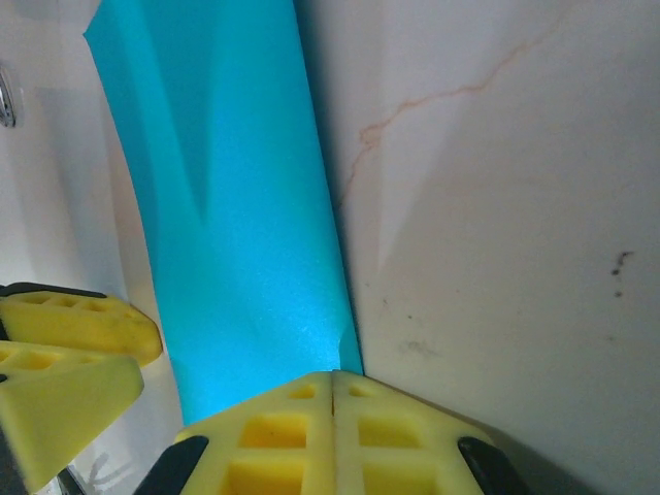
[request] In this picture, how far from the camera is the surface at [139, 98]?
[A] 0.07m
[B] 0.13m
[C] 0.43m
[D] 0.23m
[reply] B
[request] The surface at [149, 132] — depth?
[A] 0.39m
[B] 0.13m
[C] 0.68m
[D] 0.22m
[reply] B
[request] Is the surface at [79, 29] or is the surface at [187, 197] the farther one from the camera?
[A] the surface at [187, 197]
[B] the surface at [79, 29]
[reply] B
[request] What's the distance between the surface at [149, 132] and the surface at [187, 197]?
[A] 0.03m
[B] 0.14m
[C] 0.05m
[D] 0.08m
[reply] A
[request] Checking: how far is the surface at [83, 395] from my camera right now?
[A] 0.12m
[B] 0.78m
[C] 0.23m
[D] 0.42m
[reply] A
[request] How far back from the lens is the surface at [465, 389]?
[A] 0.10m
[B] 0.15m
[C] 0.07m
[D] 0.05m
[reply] C
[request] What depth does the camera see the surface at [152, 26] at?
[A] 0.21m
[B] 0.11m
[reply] B
